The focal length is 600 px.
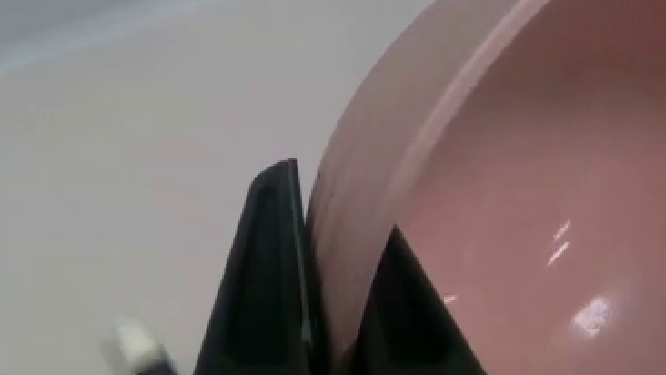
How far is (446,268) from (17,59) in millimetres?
526

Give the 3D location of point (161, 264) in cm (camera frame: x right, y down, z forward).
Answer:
(-11.8, 5.3, 39.7)

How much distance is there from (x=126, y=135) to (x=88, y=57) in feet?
0.409

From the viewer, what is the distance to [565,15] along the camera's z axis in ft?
0.402

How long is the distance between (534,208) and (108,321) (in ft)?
0.954

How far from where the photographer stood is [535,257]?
153 millimetres

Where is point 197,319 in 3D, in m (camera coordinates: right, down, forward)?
(-0.086, 0.084, 0.371)

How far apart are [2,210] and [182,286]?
14.7 cm

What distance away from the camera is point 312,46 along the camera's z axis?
0.644 metres

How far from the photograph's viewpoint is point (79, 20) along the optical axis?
22.01 inches

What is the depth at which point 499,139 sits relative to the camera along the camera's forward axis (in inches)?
5.48

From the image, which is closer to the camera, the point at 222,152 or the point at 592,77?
the point at 592,77

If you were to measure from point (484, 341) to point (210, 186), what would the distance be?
0.341 m

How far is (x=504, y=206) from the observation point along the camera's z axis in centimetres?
14.7

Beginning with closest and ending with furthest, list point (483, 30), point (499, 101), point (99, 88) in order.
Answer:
point (483, 30) → point (499, 101) → point (99, 88)

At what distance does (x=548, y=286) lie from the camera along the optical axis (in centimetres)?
15.5

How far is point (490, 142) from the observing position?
0.139 m

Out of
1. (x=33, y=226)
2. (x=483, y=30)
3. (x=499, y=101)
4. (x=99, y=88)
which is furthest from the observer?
(x=99, y=88)

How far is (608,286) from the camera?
0.158 meters

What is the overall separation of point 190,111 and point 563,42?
0.438 metres

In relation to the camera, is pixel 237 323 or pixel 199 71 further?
pixel 199 71

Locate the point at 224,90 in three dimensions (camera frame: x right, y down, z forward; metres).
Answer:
(-0.102, -0.091, 0.559)
